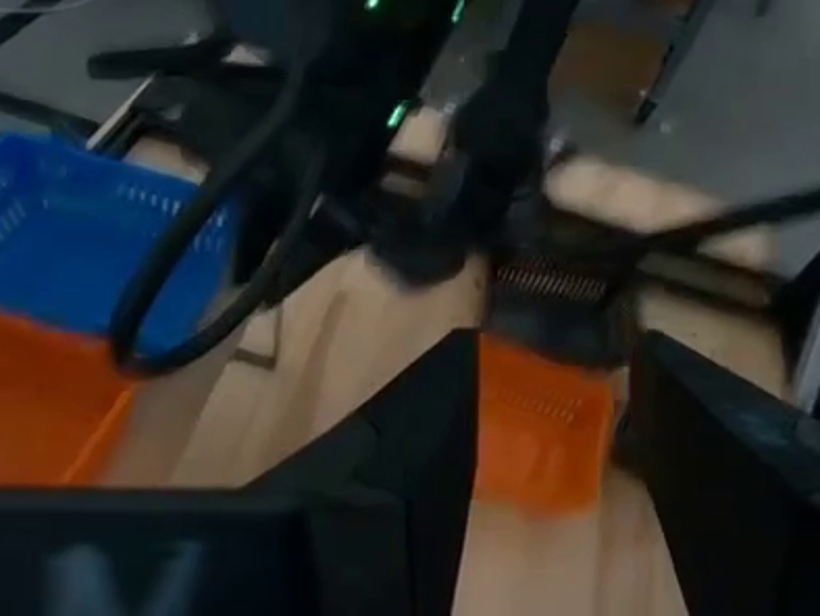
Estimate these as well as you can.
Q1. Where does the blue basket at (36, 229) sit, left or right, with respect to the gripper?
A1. left

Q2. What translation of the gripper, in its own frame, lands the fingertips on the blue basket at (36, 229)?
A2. 0.302 m left / 0.076 m down / 0.298 m forward

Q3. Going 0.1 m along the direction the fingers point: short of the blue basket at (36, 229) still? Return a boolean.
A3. true

